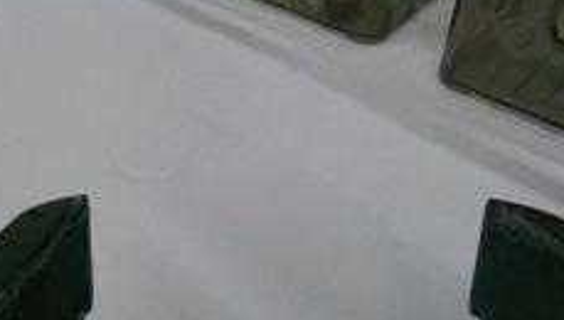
camera to pixel (173, 30) distance pls
Give it in inches. Use a full sentence.
Answer: The z-distance from the camera to pixel (173, 30) is 9.9 in.
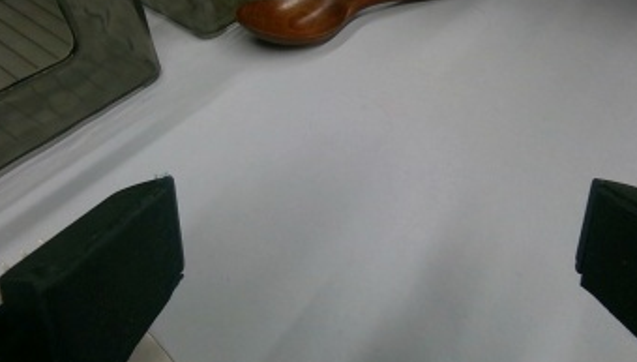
camera to pixel (473, 160) distance pls
Give it in inches. Use a full sentence.
Answer: The z-distance from the camera to pixel (473, 160) is 7.3 in.
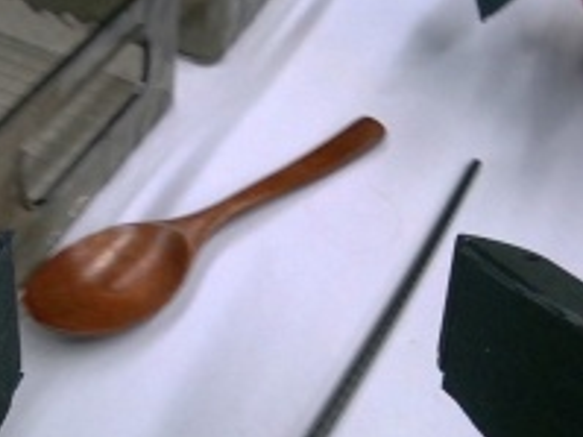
camera to pixel (326, 145) distance pls
Give it in inches. Use a full sentence.
Answer: The z-distance from the camera to pixel (326, 145) is 11.5 in.
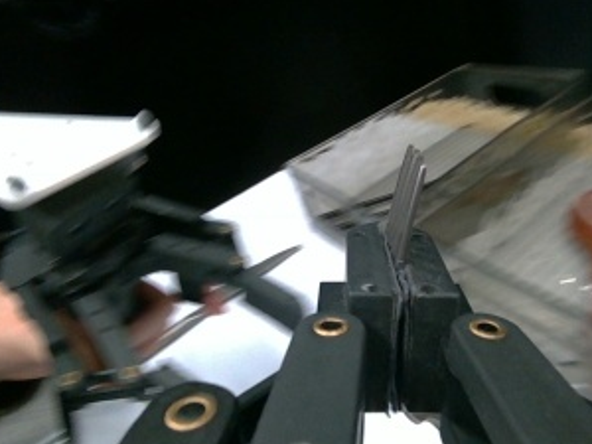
camera to pixel (417, 74) distance pls
Give it in inches. Use a full sentence.
Answer: The z-distance from the camera to pixel (417, 74) is 46.5 in.
